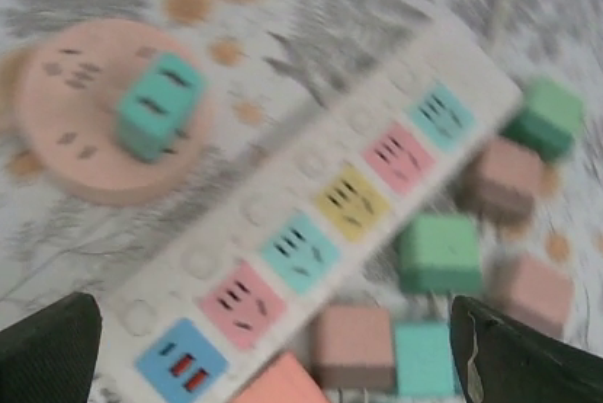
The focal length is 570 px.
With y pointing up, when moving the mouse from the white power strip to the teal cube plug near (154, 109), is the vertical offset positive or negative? Positive
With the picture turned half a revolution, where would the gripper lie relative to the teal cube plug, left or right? Left
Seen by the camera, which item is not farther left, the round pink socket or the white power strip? The white power strip
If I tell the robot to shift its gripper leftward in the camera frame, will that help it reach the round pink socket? Yes
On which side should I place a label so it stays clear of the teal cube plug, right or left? Right
